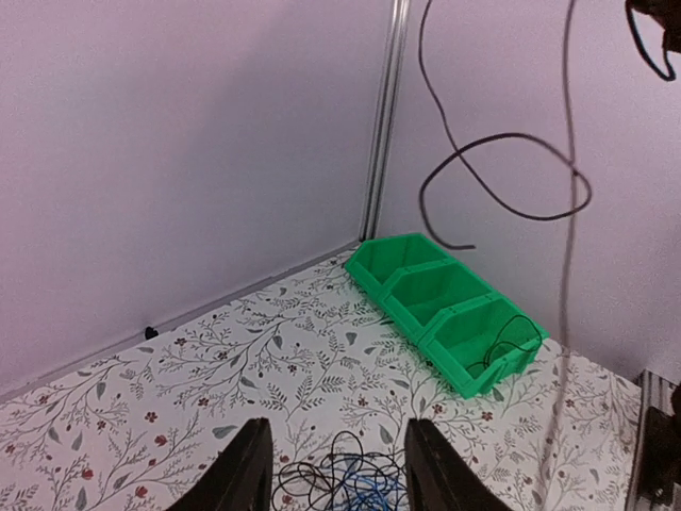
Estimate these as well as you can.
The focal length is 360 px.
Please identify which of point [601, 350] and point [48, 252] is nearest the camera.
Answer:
point [48, 252]
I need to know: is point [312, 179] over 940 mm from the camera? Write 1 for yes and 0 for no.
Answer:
0
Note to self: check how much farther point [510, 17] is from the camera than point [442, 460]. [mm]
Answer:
461
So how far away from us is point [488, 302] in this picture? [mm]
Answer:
564
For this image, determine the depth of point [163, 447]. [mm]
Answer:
358
